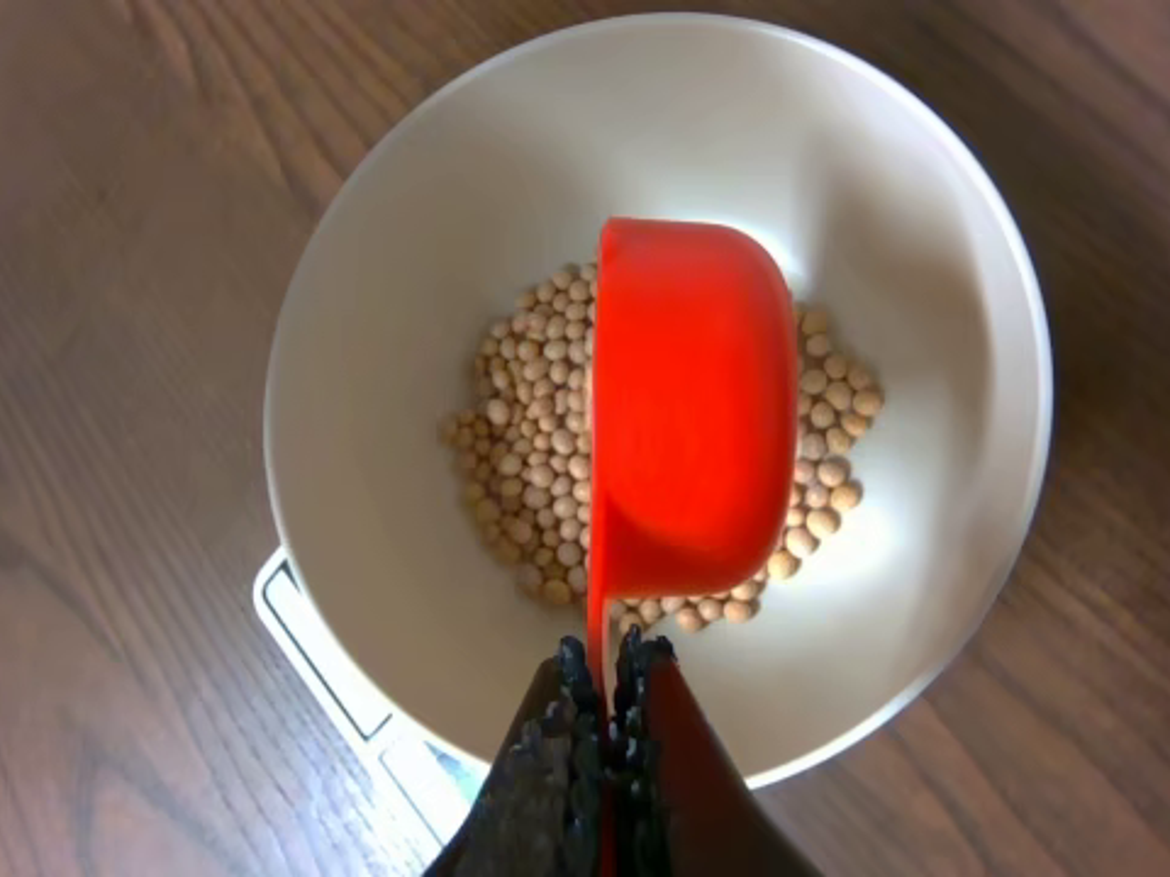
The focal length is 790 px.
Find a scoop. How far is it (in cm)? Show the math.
Position in the image: (698, 344)
Edge pixels: (592, 454), (792, 457)
Size in pixels = √((792 − 592)² + (457 − 454)²) = 200 px
Physical size ≈ 2.7 cm
Distance = focal length × physical size / size in pixels = 790 × 2.7 / 200 = 10.7 cm
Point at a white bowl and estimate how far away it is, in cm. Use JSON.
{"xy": [671, 118], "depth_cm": 19.6}
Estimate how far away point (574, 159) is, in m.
0.21
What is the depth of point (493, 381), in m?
0.24
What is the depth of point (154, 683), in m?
0.31
